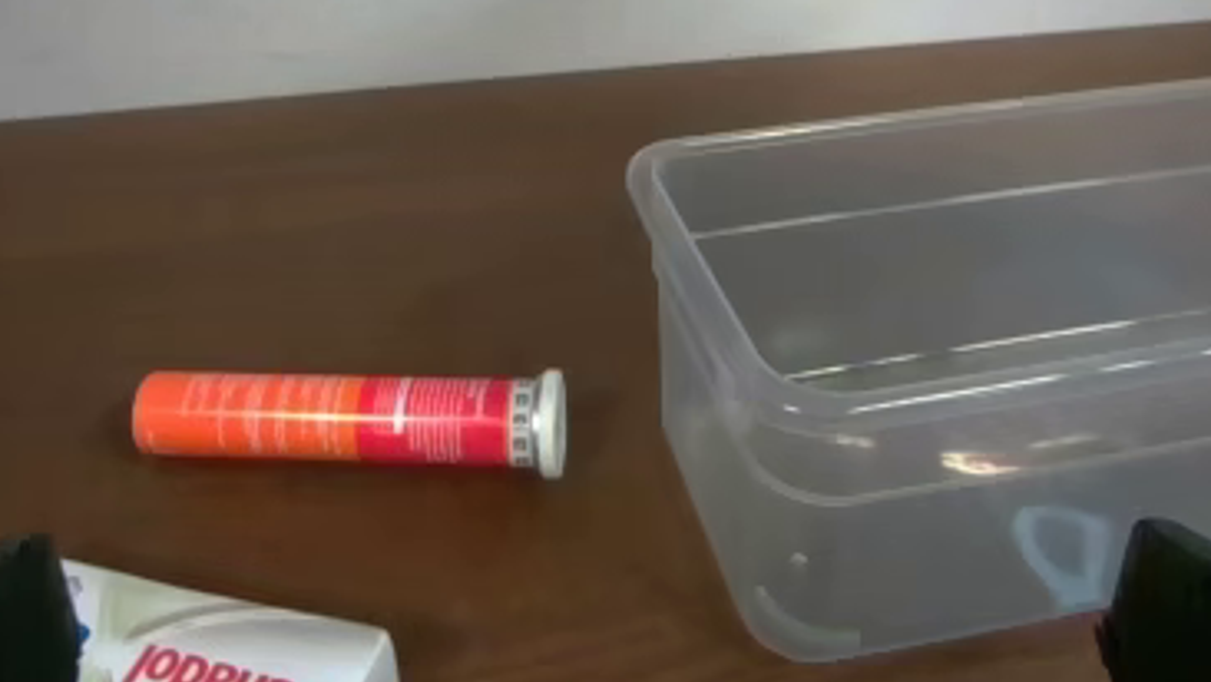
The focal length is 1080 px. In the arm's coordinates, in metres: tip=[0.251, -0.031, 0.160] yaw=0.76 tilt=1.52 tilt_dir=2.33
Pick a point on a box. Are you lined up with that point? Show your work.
Box: at (1080, 286)
Going straight down, the gripper lands: below the picture
Error right in the picture ~ 0.179 m
Error up in the picture ~ 0.268 m
Picture right, in the arm's axes = (cos(yaw), sin(yaw)) = (cos(0.76), sin(0.76)) = (0.725, 0.689)
Picture up, in the arm's axes = (-sin(yaw), cos(yaw)) = (-0.689, 0.725)
Move = error right * picture right + error up * picture up = 0.179 * (0.725, 0.689) + 0.268 * (-0.689, 0.725) = (-0.055, 0.318) m
Goal = tip + move = (0.251, -0.031) + (-0.055, 0.318) = (0.196, 0.287) m
Length of the move = sqrt((-0.055)**2 + 0.318**2) = 0.323 m
Lined up (within 0.02 m)? 0.323 >= 0.02, so no
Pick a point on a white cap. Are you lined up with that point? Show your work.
White cap: at (550, 412)
Going straight down, the gripper lands: below the picture
Error right in the picture ~ -0.016 m
Error up in the picture ~ 0.194 m
Picture right, in the arm's axes = (cos(yaw), sin(yaw)) = (cos(0.76), sin(0.76)) = (0.725, 0.689)
Picture up, in the arm's axes = (-sin(yaw), cos(yaw)) = (-0.689, 0.725)
Move = error right * picture right + error up * picture up = -0.016 * (0.725, 0.689) + 0.194 * (-0.689, 0.725) = (-0.145, 0.130) m
Goal = tip + move = (0.251, -0.031) + (-0.145, 0.130) = (0.106, 0.099) m
Length of the move = sqrt((-0.145)**2 + 0.130**2) = 0.195 m
Lined up (within 0.02 m)? 0.195 >= 0.02, so no
